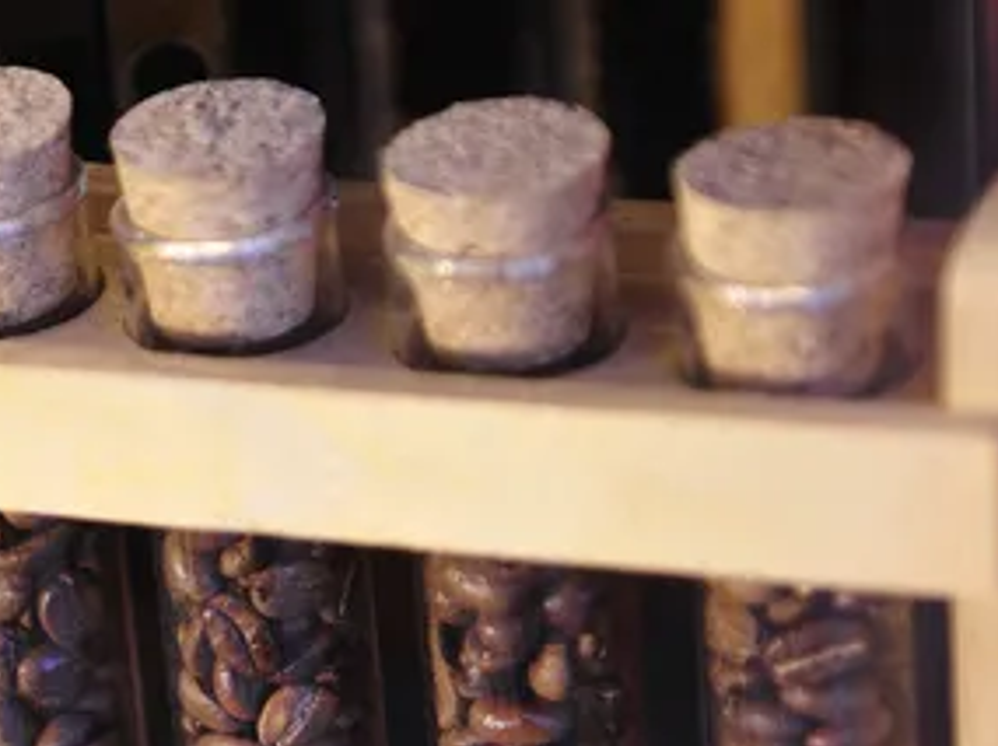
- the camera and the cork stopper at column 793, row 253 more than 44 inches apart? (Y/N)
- N
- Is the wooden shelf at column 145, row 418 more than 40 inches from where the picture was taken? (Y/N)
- N
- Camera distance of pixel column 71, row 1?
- It's about 27.4 inches away.
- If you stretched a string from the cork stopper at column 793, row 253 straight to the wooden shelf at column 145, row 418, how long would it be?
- I get 3.0 inches.
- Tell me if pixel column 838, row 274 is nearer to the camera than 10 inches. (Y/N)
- N
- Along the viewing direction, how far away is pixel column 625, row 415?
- About 24.0 inches.
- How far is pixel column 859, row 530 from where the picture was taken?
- Roughly 23.8 inches from the viewpoint.
